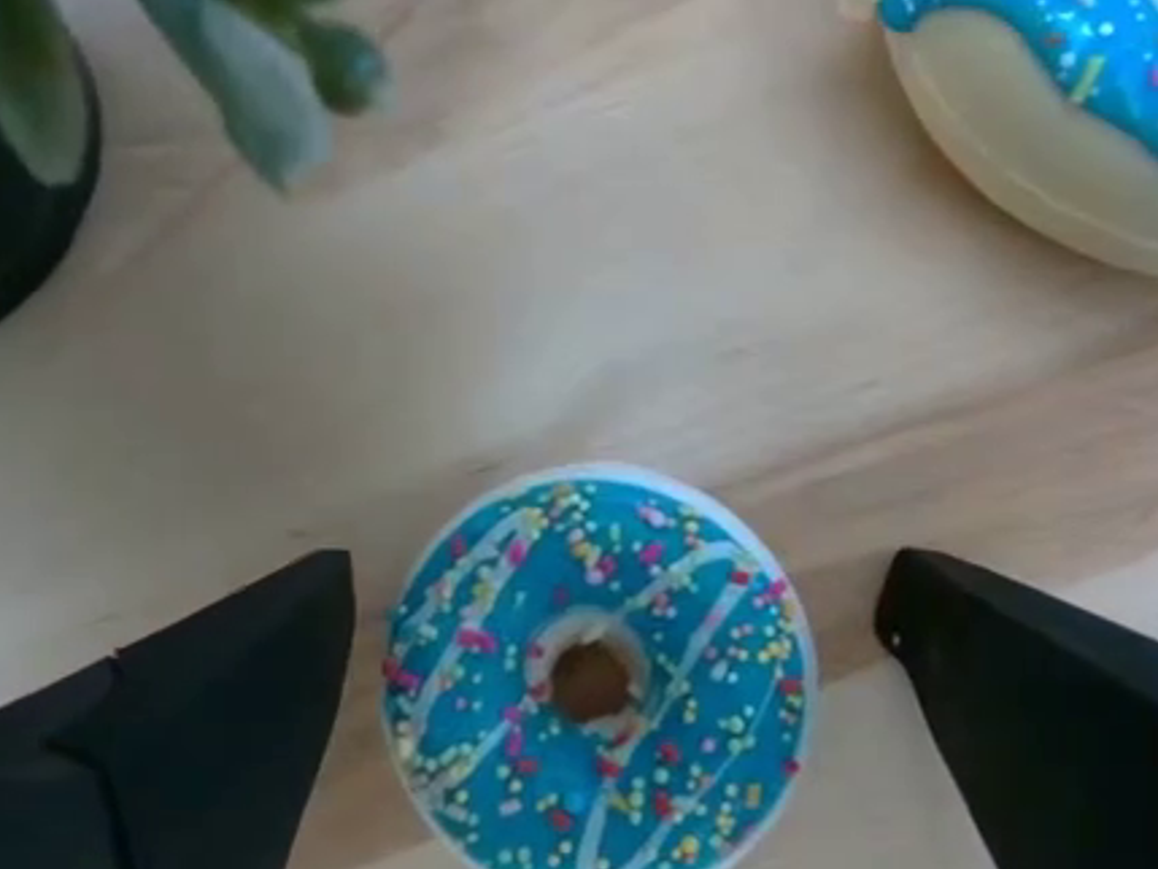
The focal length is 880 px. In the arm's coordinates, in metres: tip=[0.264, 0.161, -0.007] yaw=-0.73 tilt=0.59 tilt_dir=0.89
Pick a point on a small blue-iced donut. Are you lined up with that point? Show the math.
Small blue-iced donut: at (592, 681)
Going straight down, the gripper lands at: (634, 595)
Gap right in the image ≈ -0.006 m
Gap up in the image ≈ -0.010 m
Image right, in the arm's axes = (cos(yaw), sin(yaw)) = (cos(-0.73), sin(-0.73)) = (0.745, -0.667)
Image up, in the arm's axes = (-sin(yaw), cos(yaw)) = (0.667, 0.745)
Move = gap right × image right + gap up × image up = -0.006 × (0.745, -0.667) + (-0.010) × (0.667, 0.745) = (-0.011, -0.003) m
Goal = tip + move = (0.264, 0.161) + (-0.011, -0.003) = (0.253, 0.158) m
Distance to move = √((-0.011)² + (-0.003)²) = 0.011 m
Lined up (within 0.02 m)? 0.011 < 0.02, so yes
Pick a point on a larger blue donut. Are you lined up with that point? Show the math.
Larger blue donut: at (1156, 82)
Going straight down, the gripper lands at: (634, 595)
Gap right in the image ≈ 0.063 m
Gap up in the image ≈ 0.060 m
Image right, in the arm's axes = (cos(yaw), sin(yaw)) = (cos(-0.73), sin(-0.73)) = (0.745, -0.667)
Image up, in the arm's axes = (-sin(yaw), cos(yaw)) = (0.667, 0.745)
Move = gap right × image right + gap up × image up = 0.063 × (0.745, -0.667) + 0.060 × (0.667, 0.745) = (0.087, 0.003) m
Goal = tip + move = (0.264, 0.161) + (0.087, 0.003) = (0.351, 0.164) m
Distance to move = √(0.087² + 0.003²) = 0.087 m
Lined up (within 0.02 m)? 0.087 ≥ 0.02, so no
